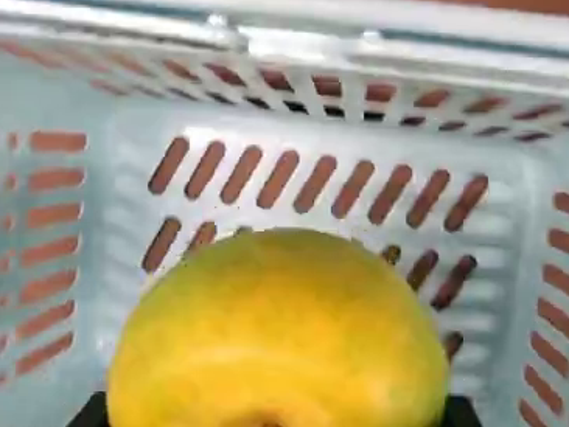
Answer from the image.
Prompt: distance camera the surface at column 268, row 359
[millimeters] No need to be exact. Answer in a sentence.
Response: The camera is 116mm from the surface at column 268, row 359.

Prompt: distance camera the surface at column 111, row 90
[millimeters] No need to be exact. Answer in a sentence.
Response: The camera is 321mm from the surface at column 111, row 90.

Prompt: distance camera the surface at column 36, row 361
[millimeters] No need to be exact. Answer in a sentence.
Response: The camera is 323mm from the surface at column 36, row 361.

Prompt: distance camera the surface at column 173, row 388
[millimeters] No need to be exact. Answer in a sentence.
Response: The camera is 119mm from the surface at column 173, row 388.

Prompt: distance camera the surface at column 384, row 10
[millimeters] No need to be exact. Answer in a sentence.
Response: The camera is 164mm from the surface at column 384, row 10.

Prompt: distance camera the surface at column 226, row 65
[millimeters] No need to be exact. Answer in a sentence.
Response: The camera is 209mm from the surface at column 226, row 65.

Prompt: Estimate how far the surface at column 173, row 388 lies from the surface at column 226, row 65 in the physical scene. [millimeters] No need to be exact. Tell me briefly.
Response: ~124mm

